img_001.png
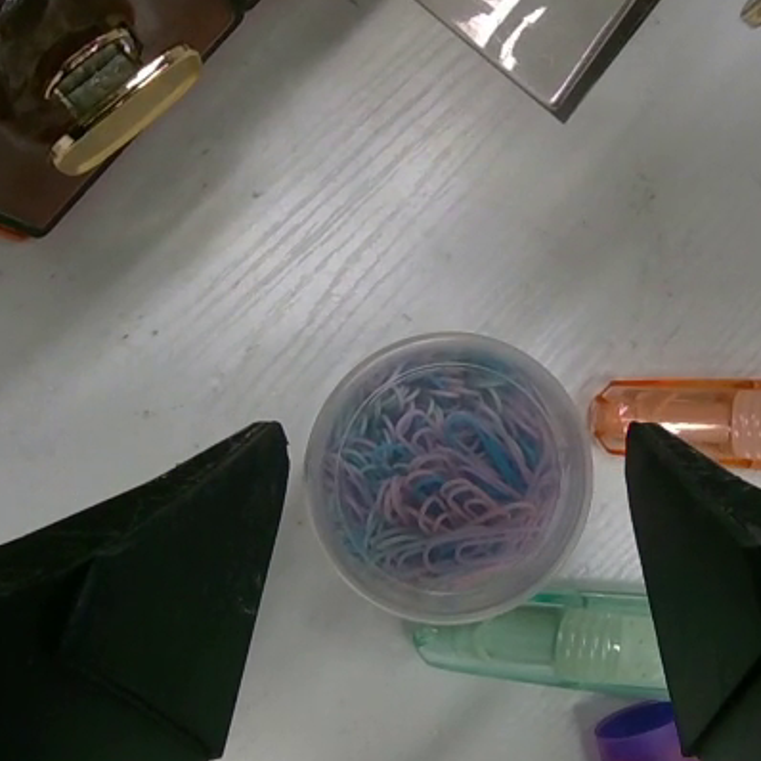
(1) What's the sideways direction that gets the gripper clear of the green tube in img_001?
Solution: left
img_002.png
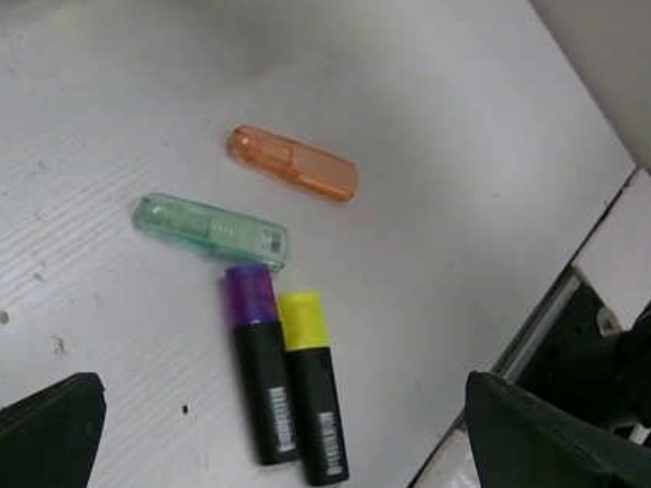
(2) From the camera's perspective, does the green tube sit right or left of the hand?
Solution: left
